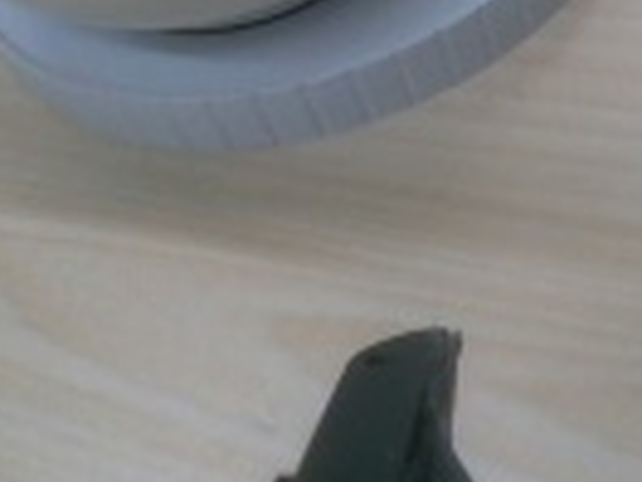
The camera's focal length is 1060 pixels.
Tell me the distance between the camera and the surface at (479,333). I need it in m. Answer: 0.194
Give me the depth of the surface at (556,416). I need it in m. Answer: 0.179
The surface at (240,245) — depth, in m? Answer: 0.225
Distance, the surface at (406,143) to the surface at (571,41), in m? Answer: 0.043
Depth of the surface at (55,206) from the viewer, in m? Answer: 0.248
So is the surface at (571,41) further from the camera than 0.4 m, would you say? Answer: No
Tell me the distance from the viewpoint to the surface at (406,143). I need it in m. Answer: 0.228
Please tell me the depth of the surface at (522,138) as seen from the camera. I need it in m. Answer: 0.219
